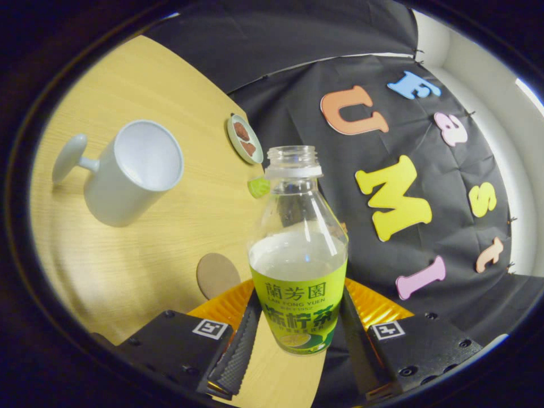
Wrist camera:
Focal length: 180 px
[request] From this vantage point, how far off is the round brown coaster located at column 217, row 275 (centimeters)? Tell me briefly.
[reply] 30 cm.
[request] What's the camera depth reading for the point at column 384, row 333 (centimeters)? Answer in a sentence.
[reply] It's about 5 cm away.
[request] Say how far the point at column 303, row 277 is from the desk located at column 150, row 249. (Unit: centimeters) Tell me briefly.
[reply] About 22 cm.
[request] At what distance from the camera does the desk located at column 150, row 249 appear (centimeters)? Answer in a sentence.
[reply] It's 20 cm away.
[request] What distance separates the round brown coaster located at column 217, row 275 from the point at column 330, row 316 (centimeters)? Tell me briefly.
[reply] Close to 25 cm.
